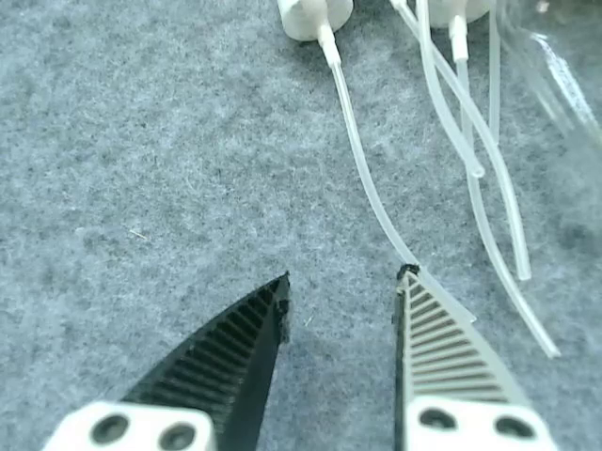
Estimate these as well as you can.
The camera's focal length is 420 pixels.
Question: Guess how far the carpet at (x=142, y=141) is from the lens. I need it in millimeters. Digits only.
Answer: 151

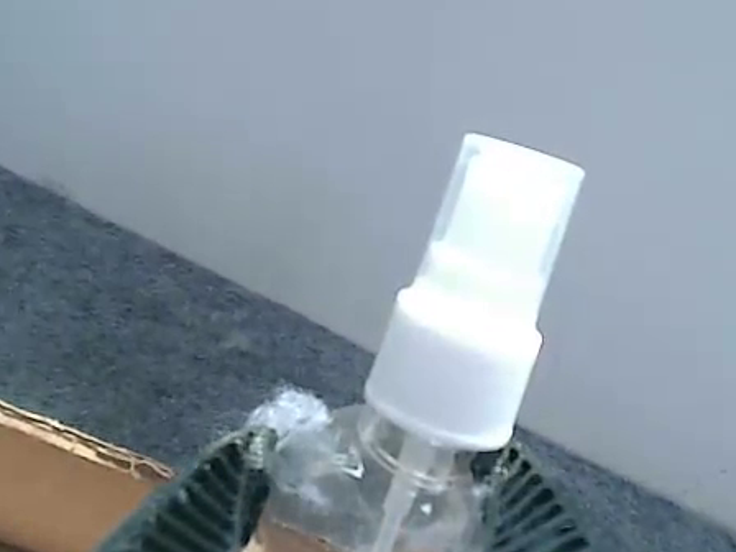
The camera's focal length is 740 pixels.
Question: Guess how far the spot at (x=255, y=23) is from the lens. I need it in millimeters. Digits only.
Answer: 255

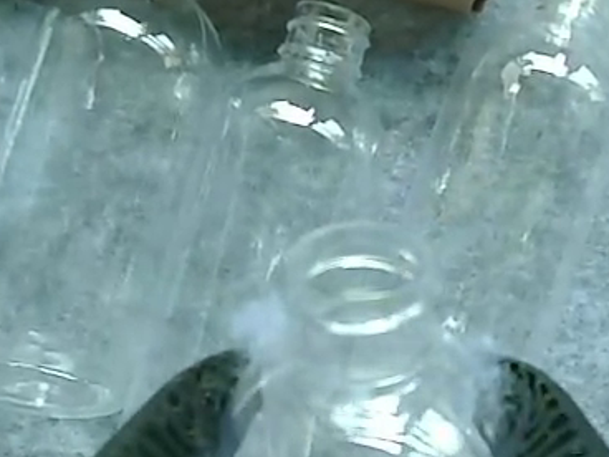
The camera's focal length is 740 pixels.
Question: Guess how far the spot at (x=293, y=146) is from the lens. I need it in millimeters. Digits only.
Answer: 193

